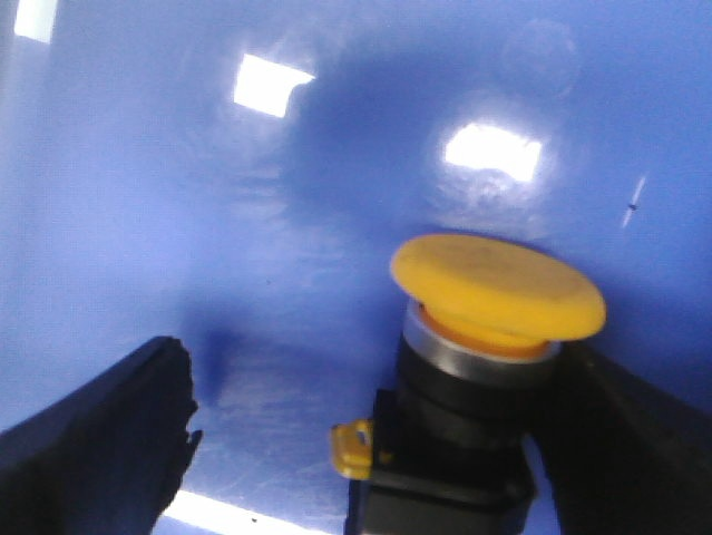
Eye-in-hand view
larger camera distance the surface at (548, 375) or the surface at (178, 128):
the surface at (178, 128)
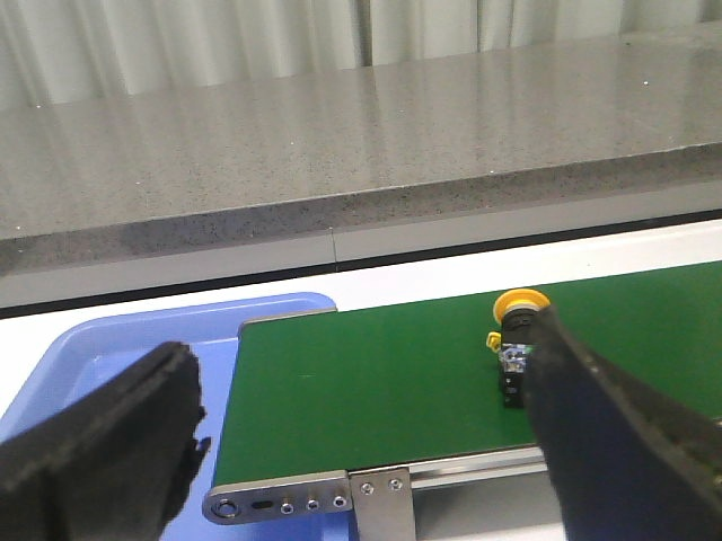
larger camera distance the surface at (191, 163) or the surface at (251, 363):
the surface at (191, 163)
